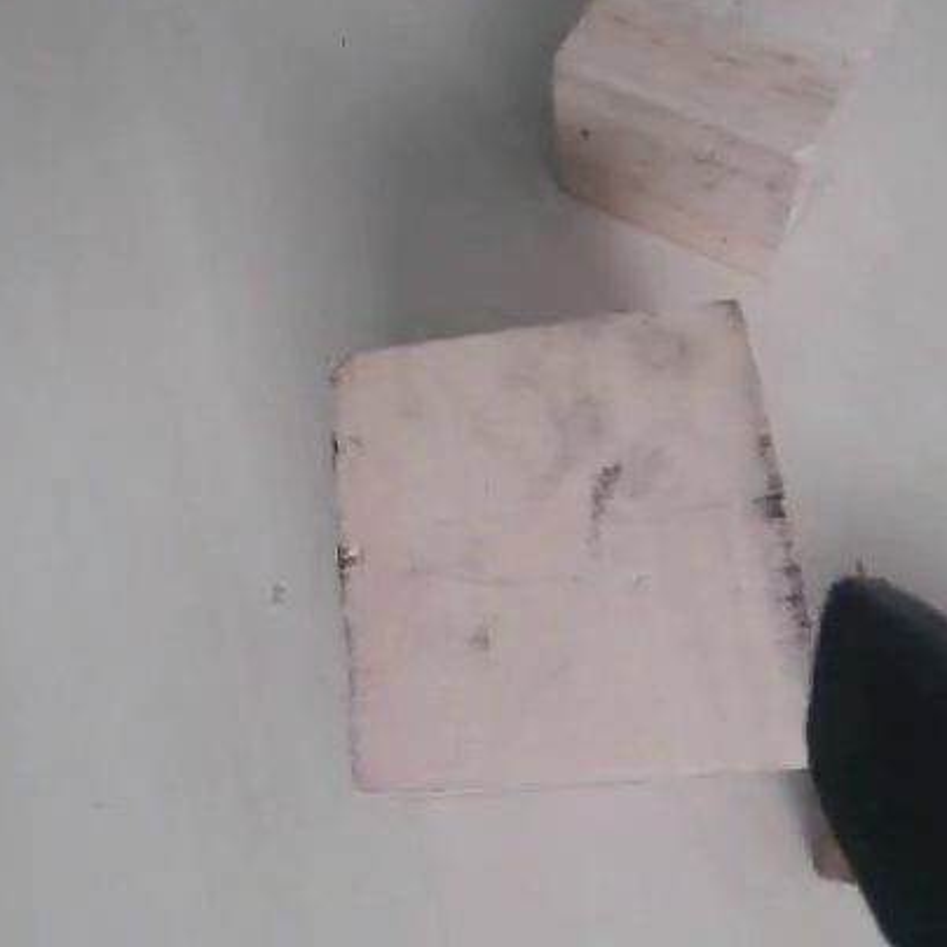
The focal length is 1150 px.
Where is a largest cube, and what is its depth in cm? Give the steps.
Location: (573, 596)
Edge pixels: (554, 327), (589, 780)
Size in the image = sqrt((589 - 554)**2 + (780 - 327)**2) = 454 px
Physical size ~ 7.5 cm
Distance from the camera = focal length * physical size / size in the image = 1150 * 7.5 / 454 = 19.0 cm
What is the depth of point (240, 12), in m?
0.372
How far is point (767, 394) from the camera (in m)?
0.287
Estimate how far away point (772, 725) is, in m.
0.173
